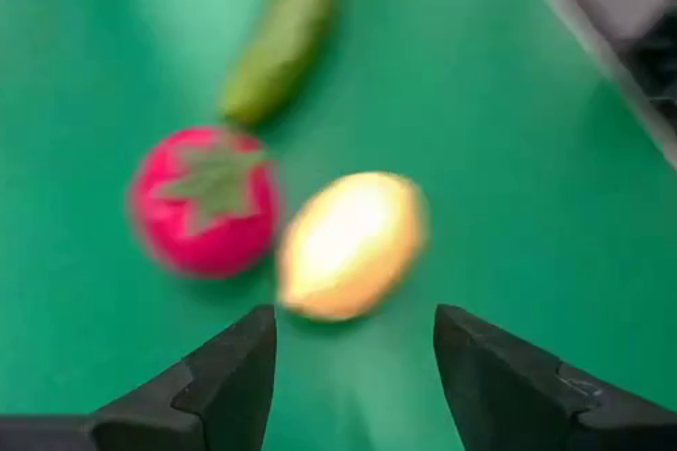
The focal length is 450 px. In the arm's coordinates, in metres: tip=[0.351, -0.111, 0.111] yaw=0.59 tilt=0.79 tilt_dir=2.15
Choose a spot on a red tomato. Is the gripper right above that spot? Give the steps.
Red tomato: at (204, 195)
Where the gripper would land: (335, 387)
Error right in the image ≈ -0.057 m
Error up in the image ≈ 0.068 m
Image right, in the arm's axes = (cos(yaw), sin(yaw)) = (cos(0.59), sin(0.59)) = (0.831, 0.556)
Image up, in the arm's axes = (-sin(yaw), cos(yaw)) = (-0.556, 0.831)
Move = error right × image right + error up × image up = -0.057 × (0.831, 0.556) + 0.068 × (-0.556, 0.831) = (-0.085, 0.025) m
Goal = tip + move = (0.351, -0.111) + (-0.085, 0.025) = (0.266, -0.086) m
Length of the move = √((-0.085)² + 0.025²) = 0.089 m
Lined up (within 0.02 m)? 0.089 ≥ 0.02, so no
